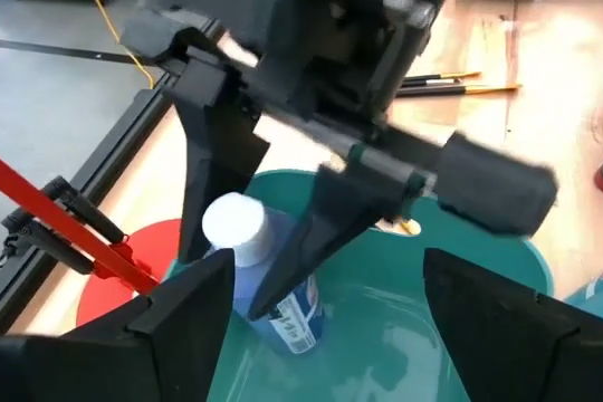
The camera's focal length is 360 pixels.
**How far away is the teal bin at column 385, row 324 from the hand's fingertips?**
I'd put it at 0.19 metres.

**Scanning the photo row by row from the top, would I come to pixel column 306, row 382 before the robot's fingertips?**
No.

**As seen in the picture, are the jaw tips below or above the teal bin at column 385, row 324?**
In the picture, the jaw tips are above the teal bin at column 385, row 324.

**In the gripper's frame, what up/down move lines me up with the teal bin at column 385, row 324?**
Move 0.13 metres down.

